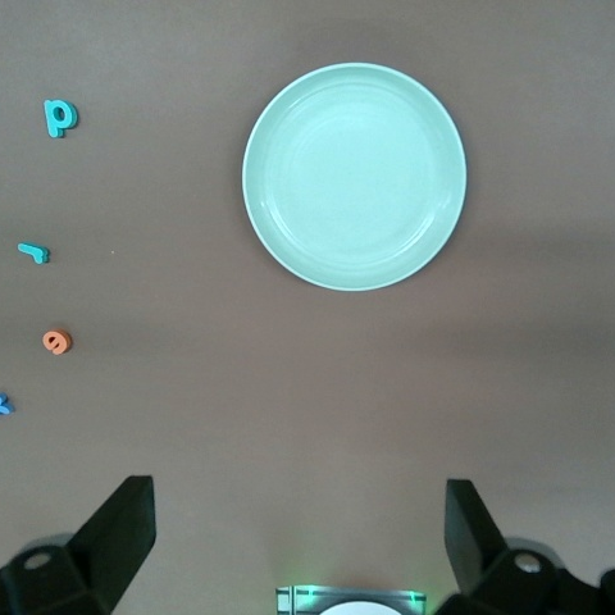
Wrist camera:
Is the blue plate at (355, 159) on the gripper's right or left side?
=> right
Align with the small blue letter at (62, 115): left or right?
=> left
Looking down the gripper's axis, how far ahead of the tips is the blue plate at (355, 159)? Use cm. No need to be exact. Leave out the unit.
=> 31
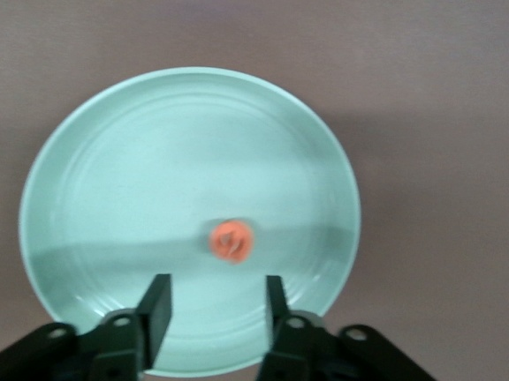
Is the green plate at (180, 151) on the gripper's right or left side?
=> left
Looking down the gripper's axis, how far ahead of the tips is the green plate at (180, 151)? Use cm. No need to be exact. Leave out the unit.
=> 5
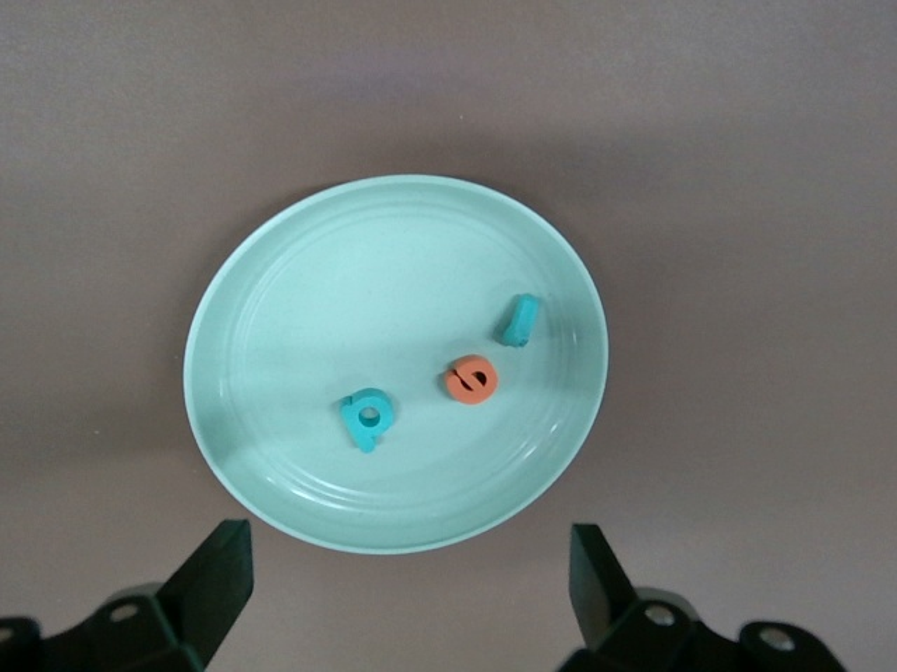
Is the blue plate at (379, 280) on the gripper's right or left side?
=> left
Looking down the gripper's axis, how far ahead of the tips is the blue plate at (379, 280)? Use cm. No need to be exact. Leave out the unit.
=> 10
